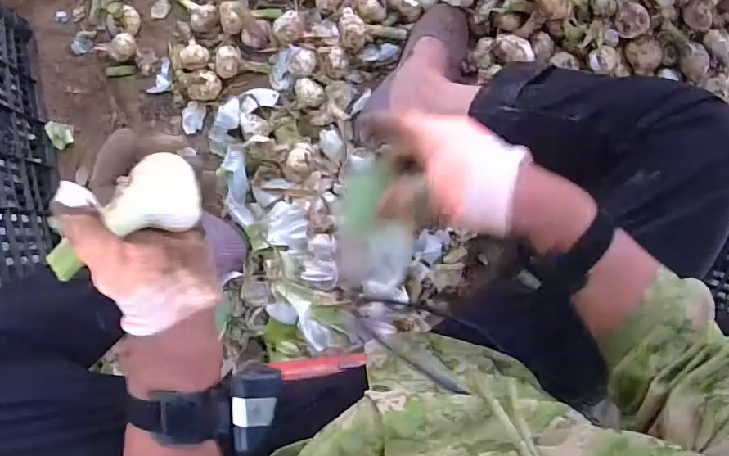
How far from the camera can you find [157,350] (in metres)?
0.289

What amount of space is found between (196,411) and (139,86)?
53.2cm

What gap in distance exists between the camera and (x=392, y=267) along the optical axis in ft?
1.397

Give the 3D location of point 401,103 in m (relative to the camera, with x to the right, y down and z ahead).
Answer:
(0.050, -0.152, 0.615)

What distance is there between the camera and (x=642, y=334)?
0.311 metres

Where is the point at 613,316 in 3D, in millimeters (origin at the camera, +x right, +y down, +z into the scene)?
(178, 60, 316)

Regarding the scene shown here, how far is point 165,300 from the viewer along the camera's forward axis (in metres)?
0.286

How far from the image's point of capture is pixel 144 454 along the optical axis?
0.959ft

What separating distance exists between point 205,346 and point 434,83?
0.410 m

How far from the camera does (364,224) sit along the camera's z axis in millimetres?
407

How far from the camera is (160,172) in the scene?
303 millimetres

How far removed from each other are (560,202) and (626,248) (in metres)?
0.061

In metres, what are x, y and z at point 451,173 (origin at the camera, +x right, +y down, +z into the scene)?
(0.061, -0.036, 0.339)

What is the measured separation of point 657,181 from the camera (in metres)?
0.413

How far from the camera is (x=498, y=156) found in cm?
33.8

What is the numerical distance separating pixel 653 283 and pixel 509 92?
0.275 meters
